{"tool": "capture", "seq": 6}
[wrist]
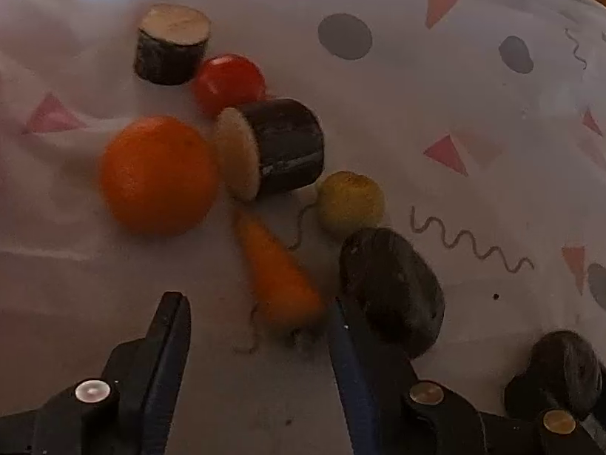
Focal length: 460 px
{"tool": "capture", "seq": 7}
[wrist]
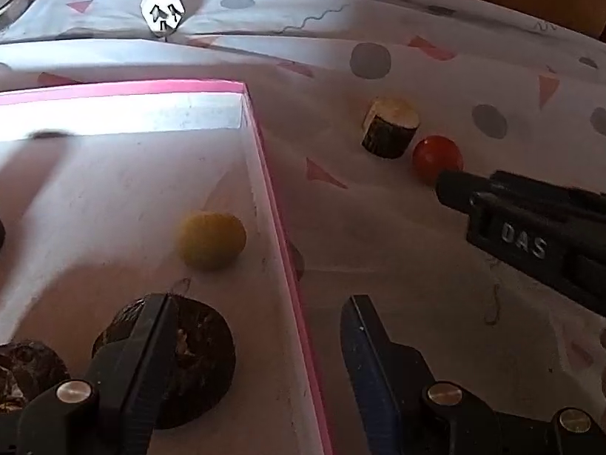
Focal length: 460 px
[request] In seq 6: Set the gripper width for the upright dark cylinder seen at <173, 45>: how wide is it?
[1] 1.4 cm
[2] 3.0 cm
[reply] [2] 3.0 cm
